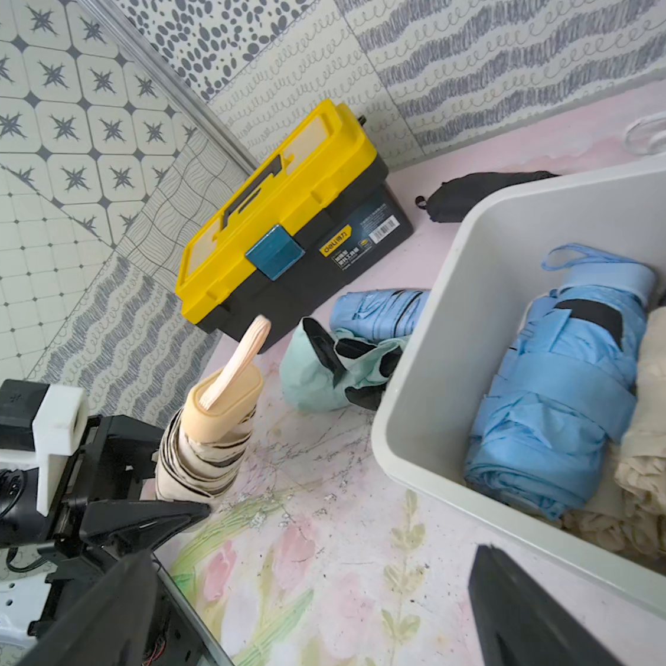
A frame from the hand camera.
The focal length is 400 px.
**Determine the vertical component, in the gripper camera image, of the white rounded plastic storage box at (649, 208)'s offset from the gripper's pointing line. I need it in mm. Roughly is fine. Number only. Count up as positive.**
+51

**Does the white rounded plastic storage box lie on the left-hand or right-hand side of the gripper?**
right

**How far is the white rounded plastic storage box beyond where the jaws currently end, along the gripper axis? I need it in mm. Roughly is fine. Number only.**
187

